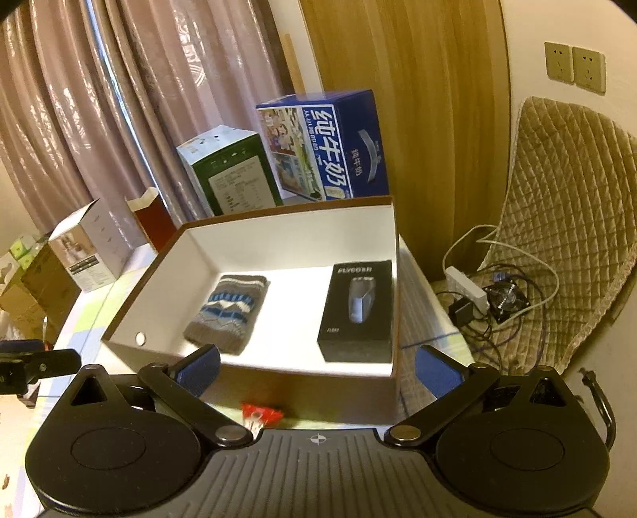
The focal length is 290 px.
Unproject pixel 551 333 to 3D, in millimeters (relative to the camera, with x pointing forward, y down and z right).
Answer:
(556, 143, 573)

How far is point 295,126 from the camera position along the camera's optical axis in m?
0.511

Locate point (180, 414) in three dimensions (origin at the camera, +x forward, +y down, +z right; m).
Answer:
(0.062, 0.034, -0.034)

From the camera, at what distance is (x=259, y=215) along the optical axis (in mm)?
418

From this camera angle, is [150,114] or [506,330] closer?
[506,330]

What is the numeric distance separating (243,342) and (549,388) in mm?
375

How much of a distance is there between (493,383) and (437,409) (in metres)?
0.023

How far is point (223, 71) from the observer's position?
1079mm

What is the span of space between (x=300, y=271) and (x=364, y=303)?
0.531 ft

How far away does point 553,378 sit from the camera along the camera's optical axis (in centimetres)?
6.6

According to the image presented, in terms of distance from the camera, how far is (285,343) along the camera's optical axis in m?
0.378

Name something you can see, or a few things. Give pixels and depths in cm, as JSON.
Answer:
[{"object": "black shaver box", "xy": [358, 311], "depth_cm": 33.0}, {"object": "blue milk carton", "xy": [330, 147], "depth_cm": 47.0}, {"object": "brown cardboard box", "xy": [254, 235], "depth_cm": 44.4}, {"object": "quilted chair", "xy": [557, 222], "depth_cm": 49.3}, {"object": "green-ended carton", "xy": [231, 175], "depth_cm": 45.9}, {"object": "power strip", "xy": [466, 288], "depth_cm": 65.3}]

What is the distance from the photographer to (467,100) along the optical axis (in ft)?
1.864

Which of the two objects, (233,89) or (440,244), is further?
(233,89)

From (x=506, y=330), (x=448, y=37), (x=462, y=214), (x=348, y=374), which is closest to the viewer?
(x=348, y=374)

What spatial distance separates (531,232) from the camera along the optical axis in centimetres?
59.3

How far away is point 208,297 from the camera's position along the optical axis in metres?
0.481

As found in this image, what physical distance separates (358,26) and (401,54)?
0.369ft
